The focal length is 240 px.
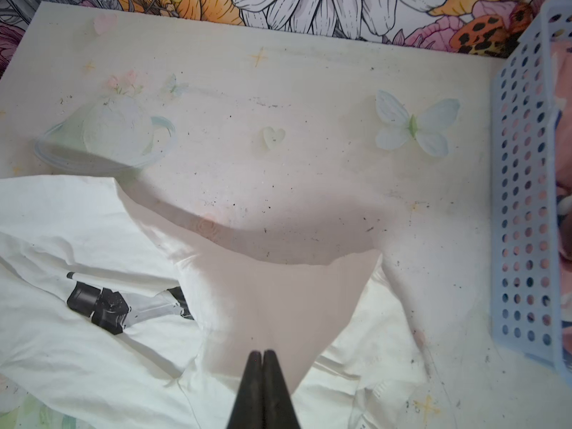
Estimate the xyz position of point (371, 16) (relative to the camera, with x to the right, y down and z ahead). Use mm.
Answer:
(117, -259, 367)

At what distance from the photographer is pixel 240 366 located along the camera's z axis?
15.1cm

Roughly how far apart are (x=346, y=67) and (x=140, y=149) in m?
0.340

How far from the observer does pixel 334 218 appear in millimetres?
322

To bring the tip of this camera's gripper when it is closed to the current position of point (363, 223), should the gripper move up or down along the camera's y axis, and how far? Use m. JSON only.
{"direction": "up", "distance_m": 0.043}

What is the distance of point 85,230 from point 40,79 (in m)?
0.331

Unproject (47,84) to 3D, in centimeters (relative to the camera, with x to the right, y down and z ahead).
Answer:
(-45.7, -23.2, 42.7)

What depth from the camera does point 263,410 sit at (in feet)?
0.208

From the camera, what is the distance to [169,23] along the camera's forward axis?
43.1 cm

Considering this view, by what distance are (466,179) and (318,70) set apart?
0.243 meters

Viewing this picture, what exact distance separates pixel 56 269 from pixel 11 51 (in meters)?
0.500

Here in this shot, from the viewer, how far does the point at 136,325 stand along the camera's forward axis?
0.305m

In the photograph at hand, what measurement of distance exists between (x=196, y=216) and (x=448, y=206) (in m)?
0.326

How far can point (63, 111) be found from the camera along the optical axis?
0.408 meters

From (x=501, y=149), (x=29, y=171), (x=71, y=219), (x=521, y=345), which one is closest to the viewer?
(x=521, y=345)

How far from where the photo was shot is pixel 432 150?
0.333 meters

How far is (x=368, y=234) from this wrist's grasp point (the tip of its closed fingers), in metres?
0.251

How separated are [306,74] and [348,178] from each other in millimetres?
168

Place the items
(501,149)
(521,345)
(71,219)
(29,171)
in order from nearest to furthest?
(521,345), (501,149), (71,219), (29,171)

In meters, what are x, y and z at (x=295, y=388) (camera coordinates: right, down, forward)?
(0.005, 0.098, 0.141)

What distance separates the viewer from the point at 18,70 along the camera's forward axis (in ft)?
1.454

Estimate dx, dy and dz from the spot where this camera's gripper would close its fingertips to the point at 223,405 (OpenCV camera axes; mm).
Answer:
(-66, 161, 182)

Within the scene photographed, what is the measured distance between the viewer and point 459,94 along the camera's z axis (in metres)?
0.348

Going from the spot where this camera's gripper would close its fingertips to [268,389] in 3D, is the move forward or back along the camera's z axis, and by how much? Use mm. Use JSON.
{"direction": "back", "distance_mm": 22}

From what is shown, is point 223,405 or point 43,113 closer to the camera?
point 223,405

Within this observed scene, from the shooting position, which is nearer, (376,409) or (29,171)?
(376,409)

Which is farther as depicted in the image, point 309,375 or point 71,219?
point 71,219
